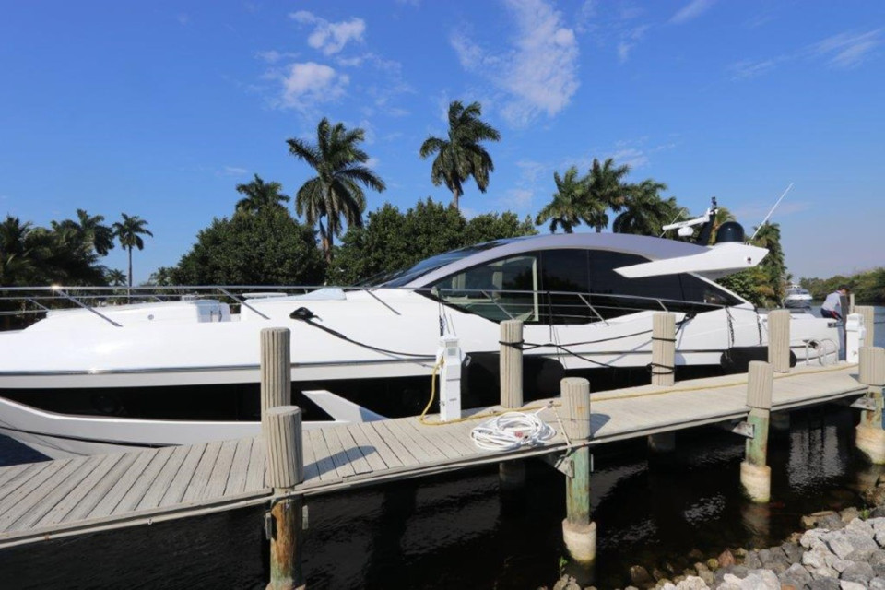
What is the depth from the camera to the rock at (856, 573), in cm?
397.9
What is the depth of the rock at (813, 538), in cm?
457.8
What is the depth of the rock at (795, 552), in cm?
441.4
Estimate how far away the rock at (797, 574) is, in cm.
407.0
